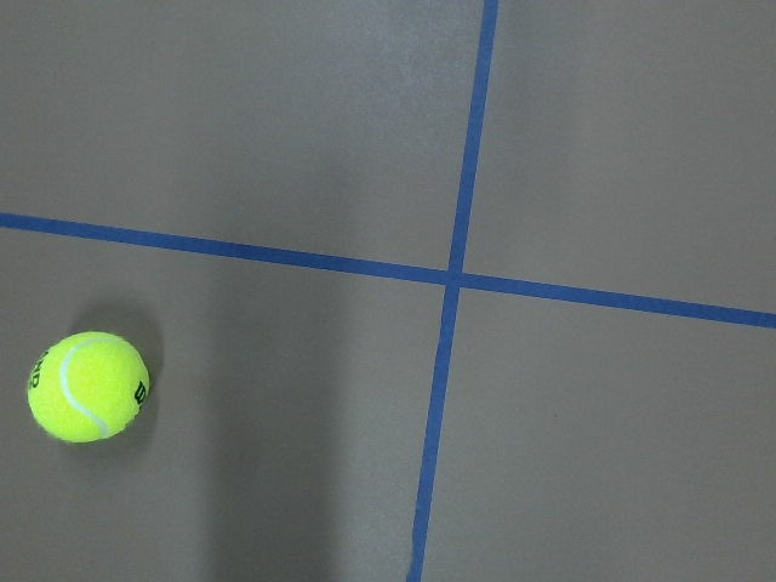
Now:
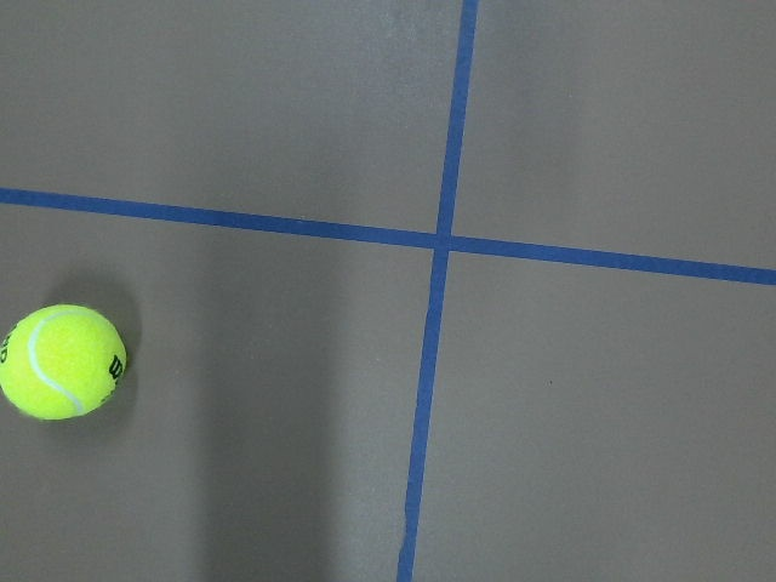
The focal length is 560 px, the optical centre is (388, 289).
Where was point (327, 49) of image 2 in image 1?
[348, 94]
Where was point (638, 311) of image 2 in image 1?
[639, 348]
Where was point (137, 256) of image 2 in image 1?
[162, 285]
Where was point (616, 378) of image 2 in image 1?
[618, 413]
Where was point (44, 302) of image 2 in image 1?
[73, 329]
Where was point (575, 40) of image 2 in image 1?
[582, 91]
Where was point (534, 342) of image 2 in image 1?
[539, 376]
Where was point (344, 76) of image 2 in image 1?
[364, 120]
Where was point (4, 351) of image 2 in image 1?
[36, 375]
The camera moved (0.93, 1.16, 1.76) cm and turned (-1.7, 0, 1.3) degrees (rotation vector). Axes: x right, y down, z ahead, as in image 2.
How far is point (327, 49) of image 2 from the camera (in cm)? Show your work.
Match in image 1: (348, 94)
Lens distortion: small
Without the rotation = (348, 94) rotated by (1.7, 0, -1.3) degrees = (343, 76)
Shift in y = 76 - 49 = 27 px
Pixels from centre = 76 - 289 = -213 px
Depth = (focal length * move down - pixels from centre * move ahead) / shift = (560 * 1.16 - (-213) * 1.76) / 27 = (649.6 - (-374.88)) / 27 = 1024.48 / 27 = 37.9 cm
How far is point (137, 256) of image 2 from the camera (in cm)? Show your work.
Match in image 1: (162, 285)
Lens distortion: small
Without the rotation = (162, 285) rotated by (1.7, 0, -1.3) degrees = (162, 274)
Shift in x = 162 - 137 = 25 px
Pixels from centre = 162 - 388 = -226 px
Depth = (focal length * move right - pixels from centre * move ahead) / shift = (560 * 0.93 - (-226) * 1.76) / 25 = (520.8 - (-397.76)) / 25 = 918.56 / 25 = 36.7 cm
